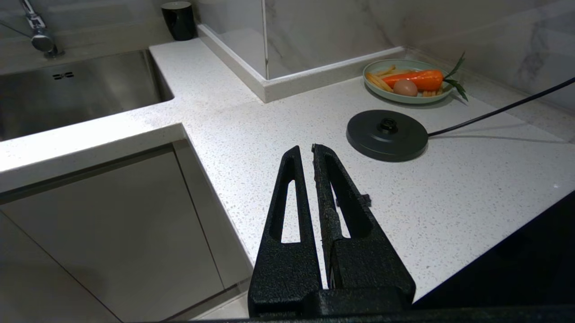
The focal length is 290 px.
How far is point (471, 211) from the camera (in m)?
0.39
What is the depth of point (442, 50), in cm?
67.3
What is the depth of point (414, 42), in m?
0.73
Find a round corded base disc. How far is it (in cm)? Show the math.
Pixel: (387, 135)
Opposite edges: (346, 130), (428, 141)
Size in the image = √((428 - 346)² + (141 - 130)²) = 83 px
Real size ≈ 13.7 cm
Depth = focal length · real size / size in the image = 290 · 13.7 / 83 = 47.9 cm
